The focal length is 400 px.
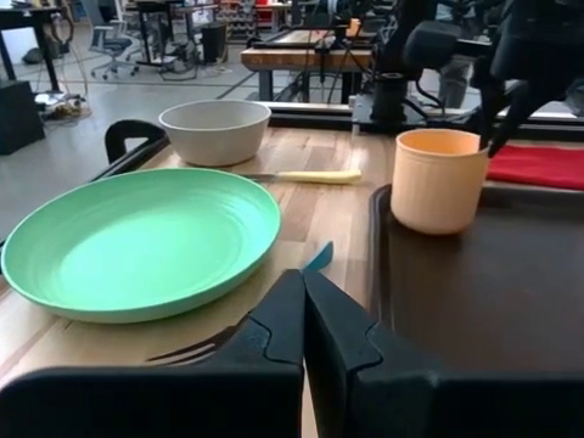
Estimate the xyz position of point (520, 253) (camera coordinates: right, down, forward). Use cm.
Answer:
(22.1, 3.4, 39.2)

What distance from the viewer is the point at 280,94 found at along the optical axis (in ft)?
6.27

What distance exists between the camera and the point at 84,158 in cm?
288.2

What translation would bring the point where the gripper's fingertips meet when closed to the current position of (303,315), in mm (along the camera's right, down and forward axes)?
(-2, -1, -32)

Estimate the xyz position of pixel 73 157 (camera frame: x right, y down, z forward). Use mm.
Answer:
(-1669, -471, 2909)

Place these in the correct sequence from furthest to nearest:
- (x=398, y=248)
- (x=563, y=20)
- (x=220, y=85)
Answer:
(x=220, y=85), (x=398, y=248), (x=563, y=20)

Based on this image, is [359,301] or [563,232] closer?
[359,301]

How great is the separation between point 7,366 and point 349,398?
12.05 inches

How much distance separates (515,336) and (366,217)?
198 millimetres

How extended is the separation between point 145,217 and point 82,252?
0.08 m

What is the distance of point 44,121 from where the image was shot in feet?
11.91

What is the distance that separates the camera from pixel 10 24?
10.908 feet

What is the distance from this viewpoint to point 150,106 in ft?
12.07

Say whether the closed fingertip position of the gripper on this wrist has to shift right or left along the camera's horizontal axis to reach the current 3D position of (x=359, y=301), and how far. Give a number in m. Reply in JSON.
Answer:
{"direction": "right", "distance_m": 0.052}

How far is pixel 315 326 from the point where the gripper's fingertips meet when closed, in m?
0.03

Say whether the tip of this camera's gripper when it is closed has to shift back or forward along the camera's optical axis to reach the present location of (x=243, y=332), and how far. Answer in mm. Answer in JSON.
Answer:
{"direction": "back", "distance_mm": 41}

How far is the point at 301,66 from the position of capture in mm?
1631

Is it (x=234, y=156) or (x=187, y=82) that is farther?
(x=187, y=82)

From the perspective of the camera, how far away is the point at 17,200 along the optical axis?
7.654 ft

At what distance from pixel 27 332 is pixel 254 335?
0.31 metres

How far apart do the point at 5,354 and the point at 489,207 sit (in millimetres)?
497

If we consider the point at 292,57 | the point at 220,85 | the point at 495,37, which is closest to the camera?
the point at 495,37

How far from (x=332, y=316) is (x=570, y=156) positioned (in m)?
0.67

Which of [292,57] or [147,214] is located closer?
[147,214]

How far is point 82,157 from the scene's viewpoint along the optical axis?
9.536ft

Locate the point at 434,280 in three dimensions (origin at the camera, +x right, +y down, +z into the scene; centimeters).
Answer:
(12.6, 5.4, 35.4)

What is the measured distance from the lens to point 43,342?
11.39 inches
